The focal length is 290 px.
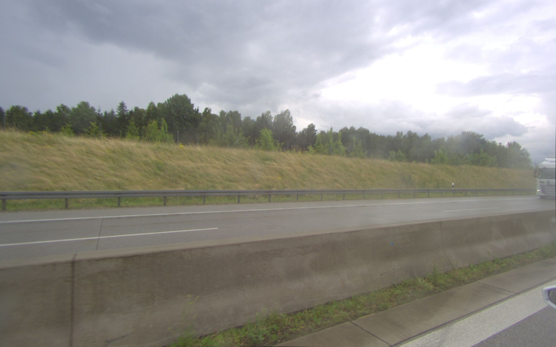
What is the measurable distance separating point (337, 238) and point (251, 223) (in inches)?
234

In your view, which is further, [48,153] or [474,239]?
[48,153]

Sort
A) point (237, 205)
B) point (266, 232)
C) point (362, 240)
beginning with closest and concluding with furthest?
point (266, 232) < point (362, 240) < point (237, 205)

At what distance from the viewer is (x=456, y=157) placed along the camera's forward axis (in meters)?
47.2

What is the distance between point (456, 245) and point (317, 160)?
78.6 ft

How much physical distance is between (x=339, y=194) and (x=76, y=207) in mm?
17847

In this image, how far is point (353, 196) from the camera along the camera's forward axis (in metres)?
20.9

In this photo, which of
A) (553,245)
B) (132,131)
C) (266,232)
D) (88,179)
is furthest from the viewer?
(132,131)

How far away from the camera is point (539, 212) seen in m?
7.07

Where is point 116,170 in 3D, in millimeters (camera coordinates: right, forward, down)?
(-10296, 17899, -290)

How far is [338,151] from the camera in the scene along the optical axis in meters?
35.0

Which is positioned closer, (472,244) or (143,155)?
(472,244)

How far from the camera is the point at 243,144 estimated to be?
85.7ft

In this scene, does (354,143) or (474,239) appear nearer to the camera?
(474,239)

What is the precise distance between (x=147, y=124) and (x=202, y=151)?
23.9 feet

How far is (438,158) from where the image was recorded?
4565 cm

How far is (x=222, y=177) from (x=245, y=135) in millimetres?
10681

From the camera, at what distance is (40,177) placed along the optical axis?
15.4m

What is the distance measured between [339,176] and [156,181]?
1611cm

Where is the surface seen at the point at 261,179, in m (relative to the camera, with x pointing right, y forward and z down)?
(-1.44, 21.54, 0.29)

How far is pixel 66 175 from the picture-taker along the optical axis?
53.7 feet

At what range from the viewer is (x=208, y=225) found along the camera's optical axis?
27.9 feet

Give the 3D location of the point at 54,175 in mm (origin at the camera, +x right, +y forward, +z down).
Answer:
(-12656, 15976, -3)
